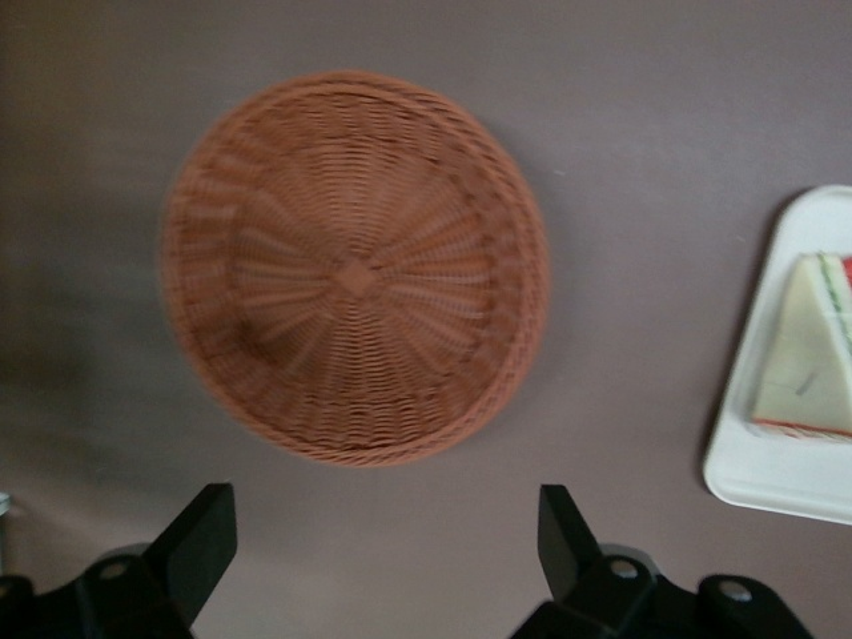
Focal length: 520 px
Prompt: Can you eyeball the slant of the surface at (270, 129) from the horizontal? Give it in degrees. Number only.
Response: 63

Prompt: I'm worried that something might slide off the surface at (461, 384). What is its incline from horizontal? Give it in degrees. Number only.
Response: 58

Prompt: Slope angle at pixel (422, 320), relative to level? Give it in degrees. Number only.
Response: 3

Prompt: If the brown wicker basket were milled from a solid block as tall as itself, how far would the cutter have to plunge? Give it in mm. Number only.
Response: 45

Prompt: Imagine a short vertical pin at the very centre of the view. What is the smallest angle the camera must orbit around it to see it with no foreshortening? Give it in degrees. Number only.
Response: 74

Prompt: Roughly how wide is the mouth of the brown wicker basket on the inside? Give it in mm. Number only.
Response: 276

